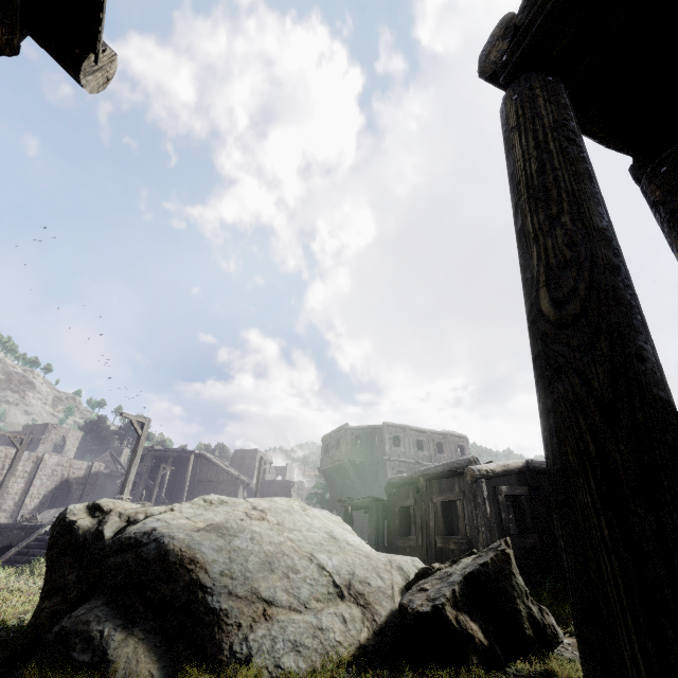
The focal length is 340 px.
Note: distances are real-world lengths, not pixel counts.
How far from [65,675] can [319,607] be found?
297 cm

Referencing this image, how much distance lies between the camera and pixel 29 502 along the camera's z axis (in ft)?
104

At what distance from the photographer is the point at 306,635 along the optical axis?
14.7 feet

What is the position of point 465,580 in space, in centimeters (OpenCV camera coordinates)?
(185, 353, 496)

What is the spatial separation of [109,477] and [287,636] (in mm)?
58404

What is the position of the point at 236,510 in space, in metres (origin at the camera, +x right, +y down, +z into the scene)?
(-2.04, 3.41, 6.77)

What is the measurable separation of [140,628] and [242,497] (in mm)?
39877

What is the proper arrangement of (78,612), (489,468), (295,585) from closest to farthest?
(78,612), (295,585), (489,468)

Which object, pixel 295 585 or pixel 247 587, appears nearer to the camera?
pixel 247 587

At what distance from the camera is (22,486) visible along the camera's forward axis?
31781mm

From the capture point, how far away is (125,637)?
3.87m

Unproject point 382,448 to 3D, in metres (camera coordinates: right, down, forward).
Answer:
(3.46, 8.63, 26.67)

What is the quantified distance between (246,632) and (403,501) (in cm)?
895

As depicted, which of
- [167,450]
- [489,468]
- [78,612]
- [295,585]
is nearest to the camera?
[78,612]

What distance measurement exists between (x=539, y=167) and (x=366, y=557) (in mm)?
6647

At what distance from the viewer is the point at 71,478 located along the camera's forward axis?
35500 millimetres

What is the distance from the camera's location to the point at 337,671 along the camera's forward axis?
3.93 meters

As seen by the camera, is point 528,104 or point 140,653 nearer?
point 528,104

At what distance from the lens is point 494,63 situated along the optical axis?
106 inches

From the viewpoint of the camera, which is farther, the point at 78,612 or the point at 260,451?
the point at 260,451

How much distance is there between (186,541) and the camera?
4723 mm

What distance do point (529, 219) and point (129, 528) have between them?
626cm

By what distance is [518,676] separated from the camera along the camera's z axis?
4273mm
